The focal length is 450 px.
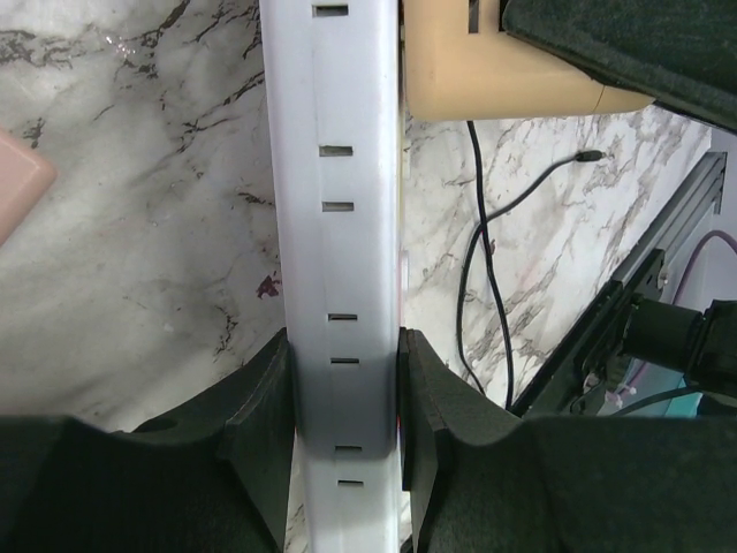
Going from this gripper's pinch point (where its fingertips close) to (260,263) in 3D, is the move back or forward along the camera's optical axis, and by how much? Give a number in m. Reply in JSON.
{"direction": "forward", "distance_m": 0.022}

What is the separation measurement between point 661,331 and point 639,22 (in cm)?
41.7

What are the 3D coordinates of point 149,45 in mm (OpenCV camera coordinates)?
(-64, -68, 129)

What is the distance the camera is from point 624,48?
0.288ft

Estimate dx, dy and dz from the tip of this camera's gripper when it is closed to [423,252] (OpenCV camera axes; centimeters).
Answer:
(3.3, -3.4, 8.3)

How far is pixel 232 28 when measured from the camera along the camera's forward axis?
14.3cm

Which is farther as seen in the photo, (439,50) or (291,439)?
(291,439)

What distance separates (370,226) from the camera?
0.11 metres

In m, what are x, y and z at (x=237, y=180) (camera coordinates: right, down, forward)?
(-0.047, -0.035, 0.156)

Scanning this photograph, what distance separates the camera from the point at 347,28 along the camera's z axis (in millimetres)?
97

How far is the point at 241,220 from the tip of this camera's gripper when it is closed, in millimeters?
58

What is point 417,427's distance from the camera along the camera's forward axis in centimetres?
9.3

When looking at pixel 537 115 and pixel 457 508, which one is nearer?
pixel 457 508

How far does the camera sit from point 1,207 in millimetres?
95

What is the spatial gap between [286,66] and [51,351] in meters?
0.11

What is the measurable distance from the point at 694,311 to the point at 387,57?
45.2 centimetres

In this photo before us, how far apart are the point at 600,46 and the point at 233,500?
0.352ft

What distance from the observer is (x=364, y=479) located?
0.13 m

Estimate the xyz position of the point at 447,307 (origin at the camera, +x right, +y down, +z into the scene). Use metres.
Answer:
(0.043, 0.014, 0.258)

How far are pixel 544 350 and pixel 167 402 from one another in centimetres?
29.5

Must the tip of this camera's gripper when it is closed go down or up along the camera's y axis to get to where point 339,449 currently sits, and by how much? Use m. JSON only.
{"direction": "down", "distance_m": 0.030}

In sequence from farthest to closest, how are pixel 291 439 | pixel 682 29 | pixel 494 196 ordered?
pixel 494 196 → pixel 291 439 → pixel 682 29

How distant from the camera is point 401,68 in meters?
0.11

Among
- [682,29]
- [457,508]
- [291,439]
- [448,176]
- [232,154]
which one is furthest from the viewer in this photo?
[448,176]

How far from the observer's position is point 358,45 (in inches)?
3.88

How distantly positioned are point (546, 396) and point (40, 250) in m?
0.37

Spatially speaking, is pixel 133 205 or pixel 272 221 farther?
pixel 272 221
